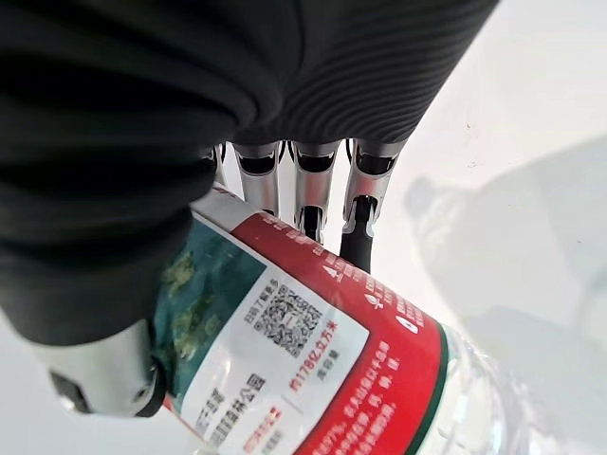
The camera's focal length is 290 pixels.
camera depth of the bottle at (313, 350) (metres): 0.073
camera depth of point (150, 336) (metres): 0.075
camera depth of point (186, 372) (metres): 0.075
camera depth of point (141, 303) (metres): 0.065
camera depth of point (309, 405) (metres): 0.070
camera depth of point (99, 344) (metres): 0.064
